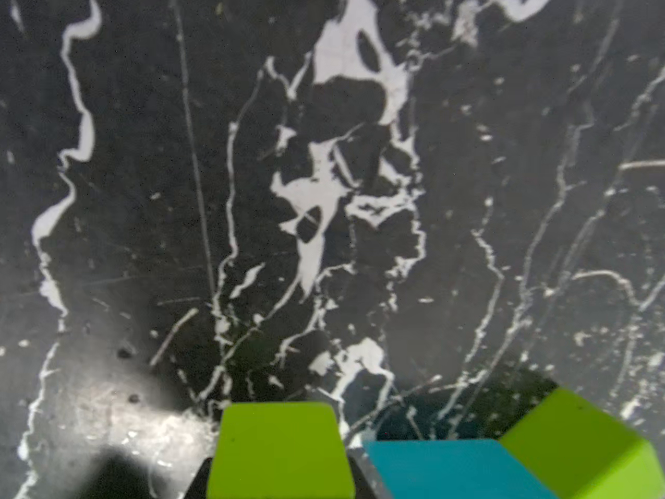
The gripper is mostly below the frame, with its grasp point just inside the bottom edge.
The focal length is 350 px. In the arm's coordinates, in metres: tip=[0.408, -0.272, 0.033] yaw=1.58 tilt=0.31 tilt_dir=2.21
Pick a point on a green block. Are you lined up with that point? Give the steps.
Green block: pixel (277, 492)
Spot straight below the gripper: (281, 478)
Gap right in the image ≈ -0.007 m
Gap up in the image ≈ 0.020 m (measured parallel to the ground, though from here the point appears below the landing spot)
Image right, in the arm's axes = (cos(yaw), sin(yaw)) = (cos(1.58), sin(1.58)) = (-0.009, 1.000)
Image up, in the arm's axes = (-sin(yaw), cos(yaw)) = (-1.000, -0.009)
Move = gap right × image right + gap up × image up = -0.007 × (-0.009, 1.000) + 0.020 × (-1.000, -0.009) = (-0.020, -0.007) m
Target = tip + move = (0.408, -0.272) + (-0.020, -0.007) = (0.388, -0.279) m
Length of the move = √((-0.020)² + (-0.007)²) = 0.021 m
Lined up (within 0.02 m)? 0.021 ≥ 0.02, so no
